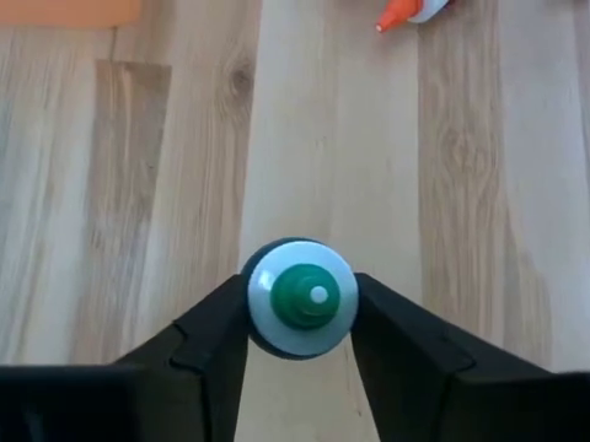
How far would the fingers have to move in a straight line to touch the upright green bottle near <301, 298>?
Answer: About 23 millimetres.
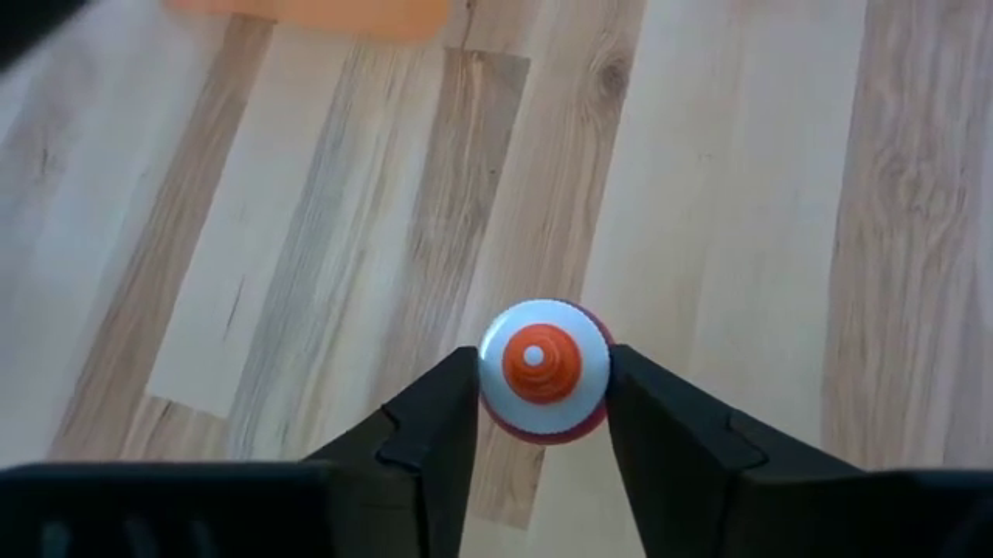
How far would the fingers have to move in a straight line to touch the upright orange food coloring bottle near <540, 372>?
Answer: About 12 millimetres.
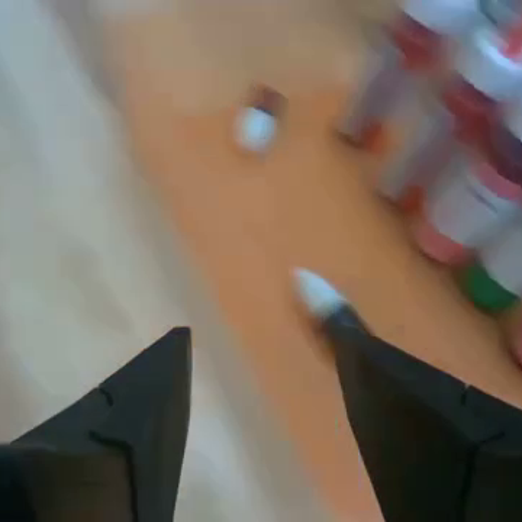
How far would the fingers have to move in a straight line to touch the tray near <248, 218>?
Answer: About 151 millimetres.
